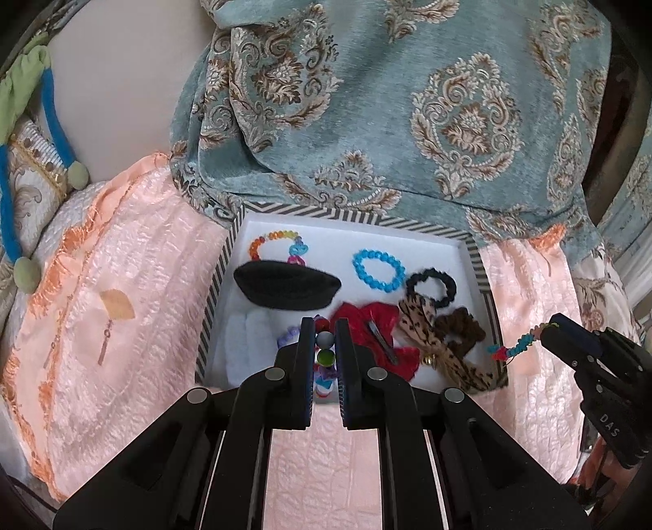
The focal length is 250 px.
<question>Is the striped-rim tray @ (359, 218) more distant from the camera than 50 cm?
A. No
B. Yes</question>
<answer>A</answer>
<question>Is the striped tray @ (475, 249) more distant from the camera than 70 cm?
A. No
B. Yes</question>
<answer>A</answer>
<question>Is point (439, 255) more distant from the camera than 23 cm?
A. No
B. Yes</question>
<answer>B</answer>
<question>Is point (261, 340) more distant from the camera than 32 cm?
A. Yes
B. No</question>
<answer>B</answer>
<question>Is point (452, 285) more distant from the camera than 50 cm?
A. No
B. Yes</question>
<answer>A</answer>
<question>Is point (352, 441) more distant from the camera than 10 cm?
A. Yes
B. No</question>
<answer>A</answer>
